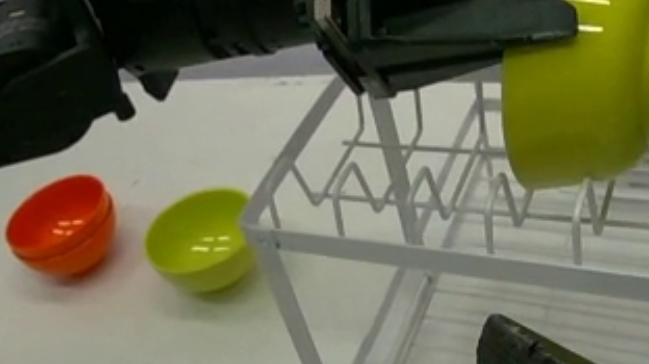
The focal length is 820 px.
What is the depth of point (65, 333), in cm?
78.2
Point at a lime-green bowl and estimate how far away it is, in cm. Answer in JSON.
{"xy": [591, 57], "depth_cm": 31.8}
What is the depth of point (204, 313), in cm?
74.5
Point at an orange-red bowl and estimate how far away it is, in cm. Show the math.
Position in the image: (63, 225)
Edges: (22, 260), (112, 200)
Apparent size = √((112 - 22)² + (260 - 200)²) = 108 px
Real size ≈ 10.4 cm
Distance = focal length × real size / apparent size = 820 × 10.4 / 108 = 79.0 cm
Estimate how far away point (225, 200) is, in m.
0.78
